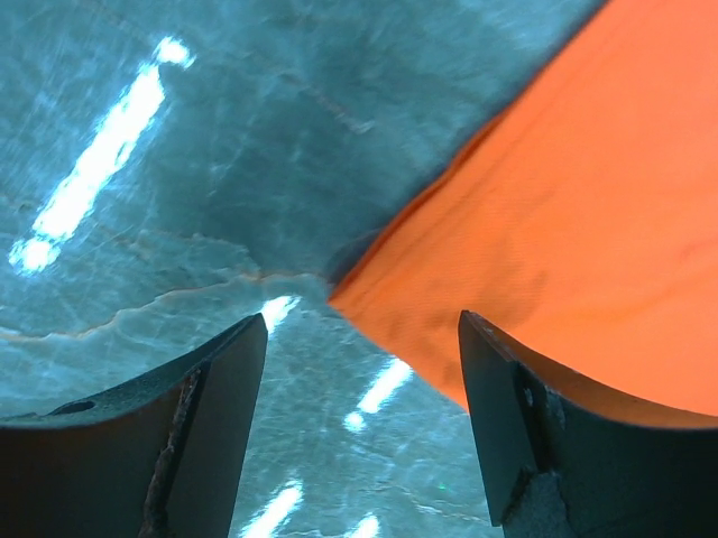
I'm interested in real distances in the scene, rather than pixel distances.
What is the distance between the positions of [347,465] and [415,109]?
0.527ft

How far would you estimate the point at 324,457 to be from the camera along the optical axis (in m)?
0.202

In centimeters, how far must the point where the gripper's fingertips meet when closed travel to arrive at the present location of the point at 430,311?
4.7

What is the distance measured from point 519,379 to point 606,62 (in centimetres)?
14.4

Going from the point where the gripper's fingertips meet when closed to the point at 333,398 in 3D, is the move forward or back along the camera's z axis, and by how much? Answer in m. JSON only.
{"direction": "forward", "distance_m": 0.042}

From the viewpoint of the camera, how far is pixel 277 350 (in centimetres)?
17.5

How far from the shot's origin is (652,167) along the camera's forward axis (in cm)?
19.5

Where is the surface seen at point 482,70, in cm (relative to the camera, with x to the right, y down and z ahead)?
(4.3, -7.3, 15.9)

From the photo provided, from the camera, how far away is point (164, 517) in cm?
7.5

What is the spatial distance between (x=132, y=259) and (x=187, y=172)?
3.5 cm

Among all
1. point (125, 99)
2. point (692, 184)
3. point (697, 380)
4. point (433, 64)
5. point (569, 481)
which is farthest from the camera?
point (697, 380)

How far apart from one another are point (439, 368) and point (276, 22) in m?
0.147

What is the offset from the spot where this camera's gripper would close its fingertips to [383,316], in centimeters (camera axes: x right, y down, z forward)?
(0.9, 0.0, 3.3)

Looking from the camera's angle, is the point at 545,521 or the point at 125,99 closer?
the point at 545,521

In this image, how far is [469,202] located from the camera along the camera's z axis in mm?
173

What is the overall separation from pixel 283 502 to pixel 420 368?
0.091 m

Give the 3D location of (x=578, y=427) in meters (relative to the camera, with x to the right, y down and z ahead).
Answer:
(0.032, 0.024, 0.066)

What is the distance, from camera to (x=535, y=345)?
0.212 m

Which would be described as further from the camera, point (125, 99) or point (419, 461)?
point (419, 461)

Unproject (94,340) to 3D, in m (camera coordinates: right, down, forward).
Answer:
(-0.095, 0.024, 0.152)

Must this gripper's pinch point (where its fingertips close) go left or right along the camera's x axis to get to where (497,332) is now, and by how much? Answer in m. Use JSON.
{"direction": "right", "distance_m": 0.038}

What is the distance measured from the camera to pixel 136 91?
0.427 ft

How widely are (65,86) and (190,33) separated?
3.9 centimetres

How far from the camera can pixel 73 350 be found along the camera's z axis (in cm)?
15.1

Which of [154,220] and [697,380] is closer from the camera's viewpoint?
[154,220]

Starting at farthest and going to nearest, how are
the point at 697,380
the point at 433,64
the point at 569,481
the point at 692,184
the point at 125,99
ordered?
the point at 697,380, the point at 692,184, the point at 433,64, the point at 125,99, the point at 569,481

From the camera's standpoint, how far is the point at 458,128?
6.45 inches
